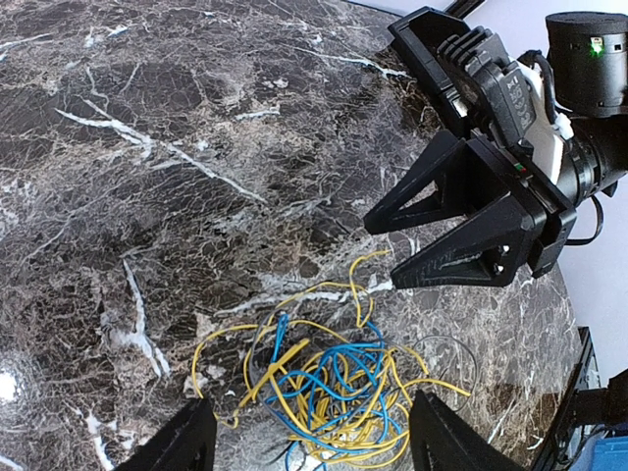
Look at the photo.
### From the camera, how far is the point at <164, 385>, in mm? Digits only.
168

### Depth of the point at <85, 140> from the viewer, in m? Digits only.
0.186

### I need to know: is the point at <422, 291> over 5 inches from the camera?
yes

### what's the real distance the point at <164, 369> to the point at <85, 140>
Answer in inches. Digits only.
6.1

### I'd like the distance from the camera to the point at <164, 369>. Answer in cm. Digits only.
17.1

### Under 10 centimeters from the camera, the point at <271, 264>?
no

